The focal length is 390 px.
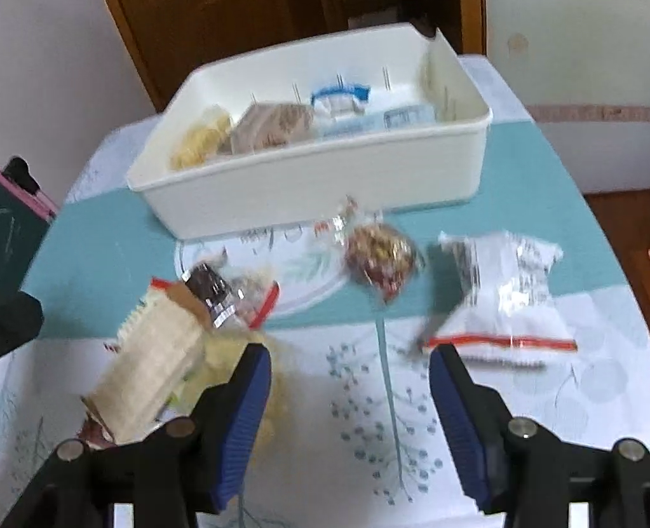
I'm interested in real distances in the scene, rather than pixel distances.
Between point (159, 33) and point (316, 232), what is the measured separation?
1.50 m

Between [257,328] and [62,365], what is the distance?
0.22m

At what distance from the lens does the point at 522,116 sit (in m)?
0.38

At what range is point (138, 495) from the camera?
0.189 ft

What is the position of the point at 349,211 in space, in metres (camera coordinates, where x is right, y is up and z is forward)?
(0.020, 0.044, 0.321)

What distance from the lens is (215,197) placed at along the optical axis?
0.31 metres

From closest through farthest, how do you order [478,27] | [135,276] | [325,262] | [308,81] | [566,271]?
[566,271]
[325,262]
[135,276]
[308,81]
[478,27]

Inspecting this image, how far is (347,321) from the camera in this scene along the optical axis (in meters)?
0.28

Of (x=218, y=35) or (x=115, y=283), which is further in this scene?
(x=218, y=35)

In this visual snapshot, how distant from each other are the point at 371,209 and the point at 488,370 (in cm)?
16.5

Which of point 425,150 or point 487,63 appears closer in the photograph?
point 425,150

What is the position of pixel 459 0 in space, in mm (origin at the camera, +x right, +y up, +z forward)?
(283, 569, 661)

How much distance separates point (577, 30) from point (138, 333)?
1053 millimetres

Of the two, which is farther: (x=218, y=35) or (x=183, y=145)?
(x=218, y=35)

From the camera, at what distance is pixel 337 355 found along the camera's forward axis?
10.31 inches

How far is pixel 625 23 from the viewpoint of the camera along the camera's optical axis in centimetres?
61.4

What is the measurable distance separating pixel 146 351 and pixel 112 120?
1.40 meters

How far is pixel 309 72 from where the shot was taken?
1.476 ft

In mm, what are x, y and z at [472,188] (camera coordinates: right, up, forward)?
(123, 63, 304)

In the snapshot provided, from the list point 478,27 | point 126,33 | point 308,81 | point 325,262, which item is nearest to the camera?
point 325,262

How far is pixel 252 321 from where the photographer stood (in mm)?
291

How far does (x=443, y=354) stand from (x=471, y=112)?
0.27 m

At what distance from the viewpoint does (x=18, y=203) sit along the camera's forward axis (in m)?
0.62
